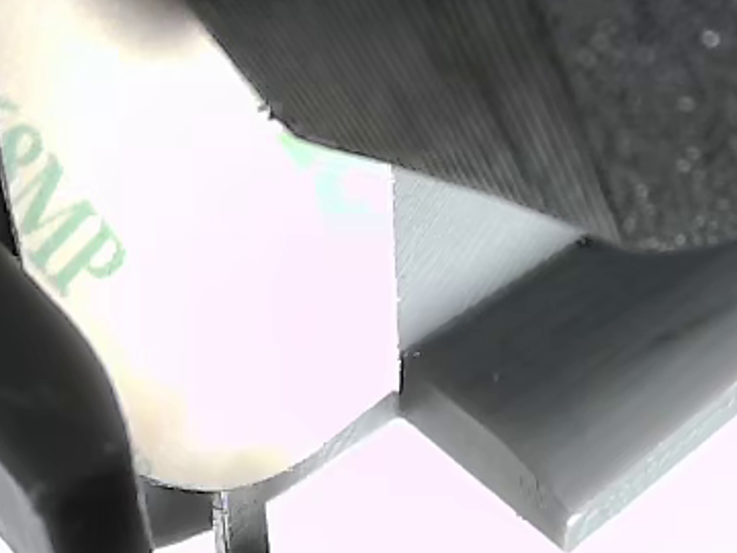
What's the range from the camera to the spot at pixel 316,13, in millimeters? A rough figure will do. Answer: 62
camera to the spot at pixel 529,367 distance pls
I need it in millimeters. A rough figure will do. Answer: 125
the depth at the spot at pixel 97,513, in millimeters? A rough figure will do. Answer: 71
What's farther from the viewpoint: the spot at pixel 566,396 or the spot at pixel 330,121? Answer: spot at pixel 566,396
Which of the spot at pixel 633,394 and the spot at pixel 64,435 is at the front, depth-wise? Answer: spot at pixel 64,435
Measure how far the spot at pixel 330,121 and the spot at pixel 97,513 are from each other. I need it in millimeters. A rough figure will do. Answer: 24
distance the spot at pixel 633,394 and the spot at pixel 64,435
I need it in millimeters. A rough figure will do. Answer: 67
